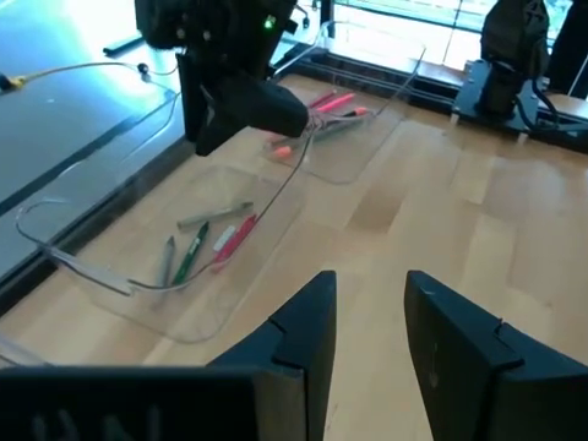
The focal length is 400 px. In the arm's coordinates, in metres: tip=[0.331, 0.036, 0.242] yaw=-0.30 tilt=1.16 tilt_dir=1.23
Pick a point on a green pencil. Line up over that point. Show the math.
Green pencil: at (189, 259)
Going straight down, the gripper lands: below the image
Offset right in the image ≈ -0.147 m
Offset up in the image ≈ 0.215 m
Image right, in the arm's axes = (cos(yaw), sin(yaw)) = (cos(-0.30), sin(-0.30)) = (0.955, -0.296)
Image up, in the arm's axes = (-sin(yaw), cos(yaw)) = (0.296, 0.955)
Move = offset right × image right + offset up × image up = -0.147 × (0.955, -0.296) + 0.215 × (0.296, 0.955) = (-0.077, 0.249) m
Goal = tip + move = (0.331, 0.036) + (-0.077, 0.249) = (0.254, 0.285) m
Length of the move = √((-0.077)² + 0.249²) = 0.261 m
Already lined up (within 0.02 m)? 0.261 ≥ 0.02, so no
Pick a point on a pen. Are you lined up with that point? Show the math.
Pen: at (189, 222)
Going straight down, the gripper lands: below the image
Offset right in the image ≈ -0.161 m
Offset up in the image ≈ 0.270 m
Image right, in the arm's axes = (cos(yaw), sin(yaw)) = (cos(-0.30), sin(-0.30)) = (0.955, -0.296)
Image up, in the arm's axes = (-sin(yaw), cos(yaw)) = (0.296, 0.955)
Move = offset right × image right + offset up × image up = -0.161 × (0.955, -0.296) + 0.270 × (0.296, 0.955) = (-0.074, 0.306) m
Goal = tip + move = (0.331, 0.036) + (-0.074, 0.306) = (0.257, 0.342) m
Length of the move = √((-0.074)² + 0.306²) = 0.315 m
Lined up (within 0.02 m)? 0.315 ≥ 0.02, so no
